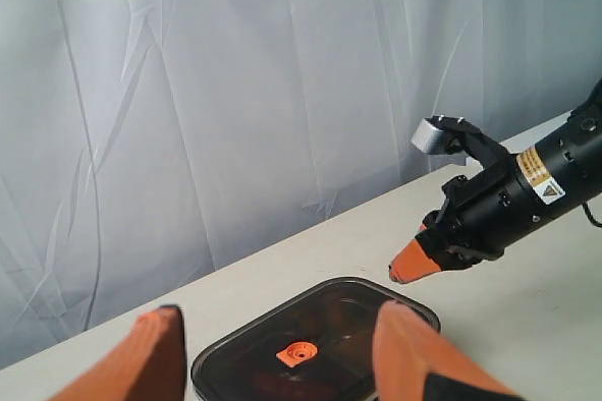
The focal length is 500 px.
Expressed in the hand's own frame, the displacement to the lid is 0.6 inches right, 9.2 inches down and 11.1 inches forward.
